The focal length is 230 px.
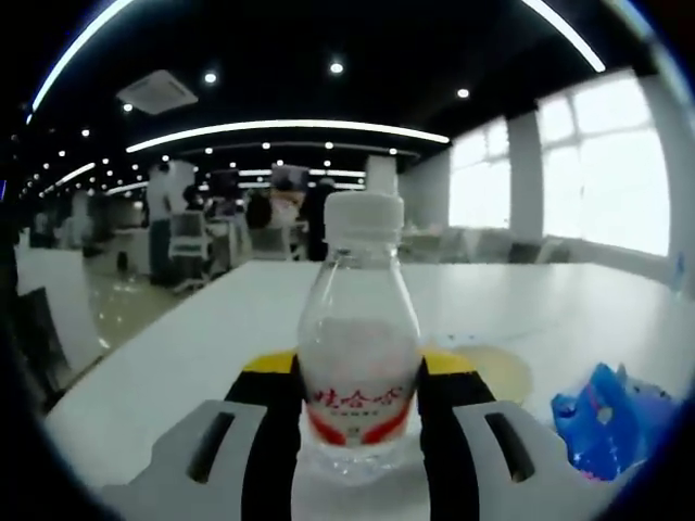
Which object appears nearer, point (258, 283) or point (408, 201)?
point (258, 283)

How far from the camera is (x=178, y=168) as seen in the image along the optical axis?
3.459m

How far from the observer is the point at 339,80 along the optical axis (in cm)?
256.8

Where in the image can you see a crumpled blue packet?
(605,418)

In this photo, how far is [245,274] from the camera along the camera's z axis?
2.023ft

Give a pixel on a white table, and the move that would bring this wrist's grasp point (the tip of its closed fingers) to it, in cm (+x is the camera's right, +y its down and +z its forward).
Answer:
(206,337), offset (-21.0, 6.6, 13.6)

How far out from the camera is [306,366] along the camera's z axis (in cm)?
8.2

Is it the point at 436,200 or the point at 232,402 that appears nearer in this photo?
the point at 232,402

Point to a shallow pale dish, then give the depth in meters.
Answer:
(491, 369), 0.121 meters

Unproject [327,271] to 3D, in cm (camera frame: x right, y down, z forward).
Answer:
(-1.2, 0.7, 8.9)

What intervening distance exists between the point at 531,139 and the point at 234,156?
6022 millimetres

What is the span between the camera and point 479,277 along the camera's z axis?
692 mm

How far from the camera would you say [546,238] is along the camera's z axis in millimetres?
2036

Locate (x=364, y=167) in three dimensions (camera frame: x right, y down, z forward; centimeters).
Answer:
(18.0, -222.0, 560.3)

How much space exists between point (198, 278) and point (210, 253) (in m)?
0.331

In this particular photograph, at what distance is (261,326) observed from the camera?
12.59 inches

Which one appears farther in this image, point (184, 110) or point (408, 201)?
point (408, 201)

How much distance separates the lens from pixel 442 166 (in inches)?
175.18

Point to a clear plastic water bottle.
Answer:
[358, 364]

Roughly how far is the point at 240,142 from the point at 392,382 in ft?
17.583

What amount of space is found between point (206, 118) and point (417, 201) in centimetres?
517.7
